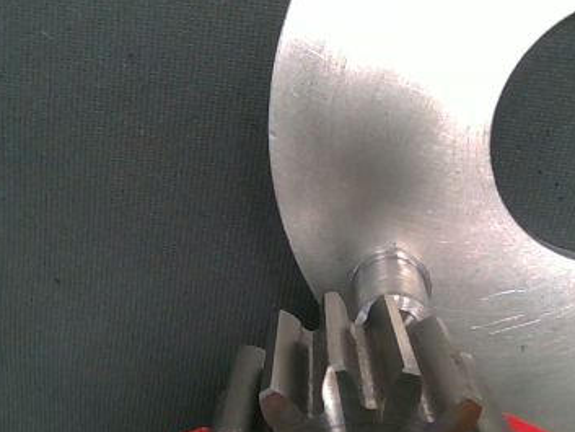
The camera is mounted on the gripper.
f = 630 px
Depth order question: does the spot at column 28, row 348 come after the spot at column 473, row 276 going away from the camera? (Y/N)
Y.

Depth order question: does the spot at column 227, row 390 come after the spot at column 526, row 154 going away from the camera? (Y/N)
N.

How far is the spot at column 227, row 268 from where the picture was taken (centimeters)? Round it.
14 cm.

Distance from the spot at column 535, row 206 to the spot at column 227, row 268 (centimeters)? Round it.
7 cm.

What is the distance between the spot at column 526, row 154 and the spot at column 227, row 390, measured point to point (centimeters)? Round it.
8 cm.

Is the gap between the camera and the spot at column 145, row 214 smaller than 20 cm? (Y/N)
Y.

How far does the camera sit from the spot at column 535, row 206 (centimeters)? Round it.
13 cm.

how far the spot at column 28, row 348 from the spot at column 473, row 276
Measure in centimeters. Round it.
11 cm.

